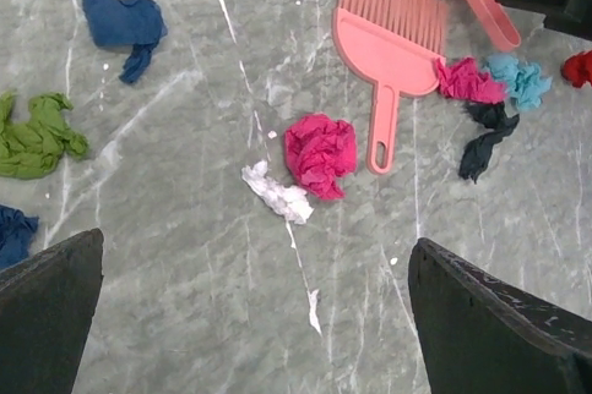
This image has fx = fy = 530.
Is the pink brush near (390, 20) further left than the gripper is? No
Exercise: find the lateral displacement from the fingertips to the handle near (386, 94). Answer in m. About 0.100 m to the right, I think.
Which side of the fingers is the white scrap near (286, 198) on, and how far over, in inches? It's 0.5 in to the right.
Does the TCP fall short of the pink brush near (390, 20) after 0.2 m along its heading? Yes
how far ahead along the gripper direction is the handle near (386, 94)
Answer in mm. 270 mm.
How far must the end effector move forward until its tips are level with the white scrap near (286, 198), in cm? Close to 15.3 cm.
